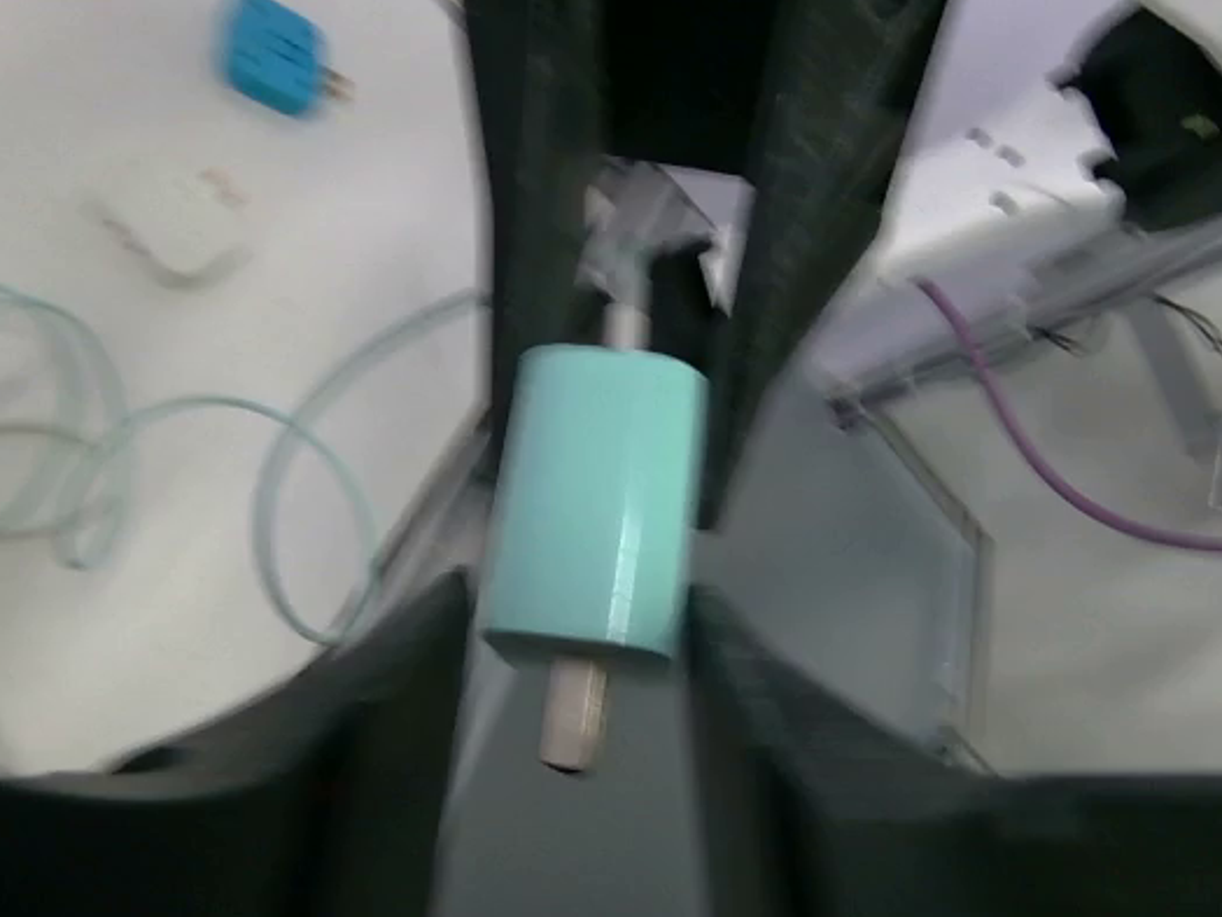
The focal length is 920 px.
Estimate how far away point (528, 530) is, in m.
0.13
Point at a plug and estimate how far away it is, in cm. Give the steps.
Pixel: (593, 493)
Edge pixels: (505, 460), (697, 483)
Size in pixels = sqrt((697 - 505)^2 + (483 - 460)^2) = 193 px
Physical size ≈ 2.8 cm
Depth = focal length * physical size / size in pixels = 920 * 2.8 / 193 = 13.3 cm
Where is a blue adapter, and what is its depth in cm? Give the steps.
Pixel: (274, 47)
Edge pixels: (220, 28), (345, 91)
Size in pixels = sqrt((345 - 220)^2 + (91 - 28)^2) = 140 px
Physical size ≈ 7.8 cm
Depth = focal length * physical size / size in pixels = 920 * 7.8 / 140 = 51.3 cm
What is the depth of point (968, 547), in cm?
101.2
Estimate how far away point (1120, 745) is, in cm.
106.6
